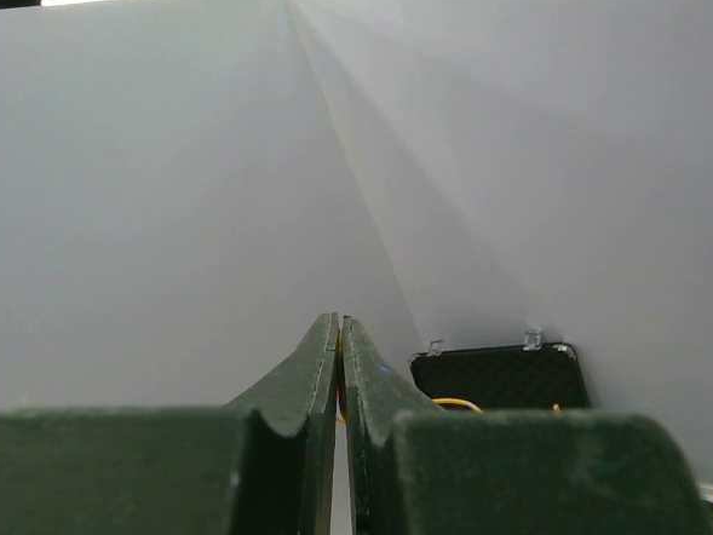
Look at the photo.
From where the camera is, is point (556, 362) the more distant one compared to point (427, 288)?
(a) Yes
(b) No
(b) No
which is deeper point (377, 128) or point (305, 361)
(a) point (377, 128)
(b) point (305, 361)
(a) point (377, 128)
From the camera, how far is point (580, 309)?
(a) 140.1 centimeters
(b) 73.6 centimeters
(b) 73.6 centimeters
